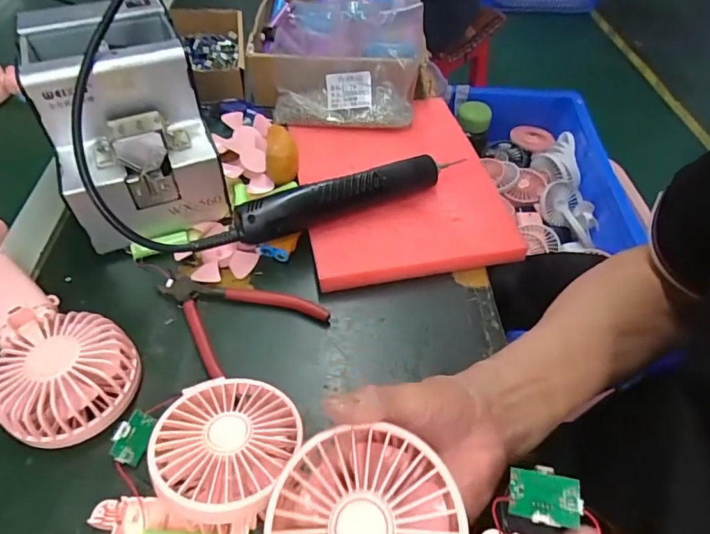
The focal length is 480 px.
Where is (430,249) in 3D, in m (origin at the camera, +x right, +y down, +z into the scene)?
(0.068, -0.016, 0.427)

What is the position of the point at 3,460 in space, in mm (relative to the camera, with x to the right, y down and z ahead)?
(-234, 128, 323)

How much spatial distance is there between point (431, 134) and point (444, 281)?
19.0cm

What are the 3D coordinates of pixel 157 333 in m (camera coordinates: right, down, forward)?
(-0.159, 0.053, 0.385)

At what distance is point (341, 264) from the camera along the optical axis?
16.25 inches

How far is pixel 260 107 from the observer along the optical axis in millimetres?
569

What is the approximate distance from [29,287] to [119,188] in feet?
0.336

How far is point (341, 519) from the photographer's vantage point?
21.3 cm

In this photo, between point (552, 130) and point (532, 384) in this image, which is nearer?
point (532, 384)

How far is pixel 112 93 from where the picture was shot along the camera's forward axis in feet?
1.254

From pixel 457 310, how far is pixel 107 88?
341mm

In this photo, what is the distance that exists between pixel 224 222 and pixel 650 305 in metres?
0.365

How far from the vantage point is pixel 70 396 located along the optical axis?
30.9 cm

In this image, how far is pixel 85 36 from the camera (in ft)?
1.346

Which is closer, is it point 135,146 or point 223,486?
point 223,486

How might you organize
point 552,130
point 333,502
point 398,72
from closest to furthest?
1. point 333,502
2. point 398,72
3. point 552,130

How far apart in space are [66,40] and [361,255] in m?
0.320

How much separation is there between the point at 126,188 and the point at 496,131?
0.733 m

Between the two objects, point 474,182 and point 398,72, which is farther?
point 398,72

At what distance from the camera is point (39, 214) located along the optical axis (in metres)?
0.427

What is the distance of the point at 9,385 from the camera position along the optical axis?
1.015ft

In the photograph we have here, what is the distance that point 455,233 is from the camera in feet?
1.447

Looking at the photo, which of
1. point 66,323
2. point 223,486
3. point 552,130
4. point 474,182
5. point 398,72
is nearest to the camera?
point 223,486
